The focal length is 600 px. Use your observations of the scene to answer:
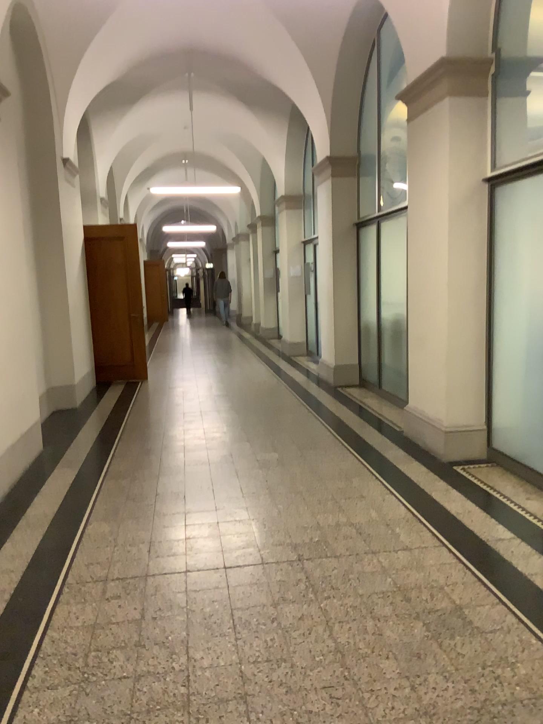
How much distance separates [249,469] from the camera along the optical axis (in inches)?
183

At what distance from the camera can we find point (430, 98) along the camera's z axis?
15.5ft

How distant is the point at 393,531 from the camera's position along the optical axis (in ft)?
11.4

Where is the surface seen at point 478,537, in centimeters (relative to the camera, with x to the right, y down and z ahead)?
(114, 99, 335)

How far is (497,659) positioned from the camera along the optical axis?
2.31 metres

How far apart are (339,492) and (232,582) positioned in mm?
1363

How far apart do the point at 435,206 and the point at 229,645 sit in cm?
363

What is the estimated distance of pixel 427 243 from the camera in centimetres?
493

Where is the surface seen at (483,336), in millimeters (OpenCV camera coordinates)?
(1700, -188, 4852)

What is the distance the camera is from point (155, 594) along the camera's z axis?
2.88 metres

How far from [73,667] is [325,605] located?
3.56ft

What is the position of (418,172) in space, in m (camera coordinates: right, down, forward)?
(1.21, -1.55, 4.99)

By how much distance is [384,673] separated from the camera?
2.25 metres

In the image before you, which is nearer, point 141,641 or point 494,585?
point 141,641

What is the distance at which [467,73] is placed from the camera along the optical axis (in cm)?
447

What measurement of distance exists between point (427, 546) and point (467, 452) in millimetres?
1624

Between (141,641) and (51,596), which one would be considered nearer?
(141,641)

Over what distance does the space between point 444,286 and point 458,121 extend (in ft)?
4.02

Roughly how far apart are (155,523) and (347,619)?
1.51m

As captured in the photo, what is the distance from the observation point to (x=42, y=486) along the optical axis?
4391 mm
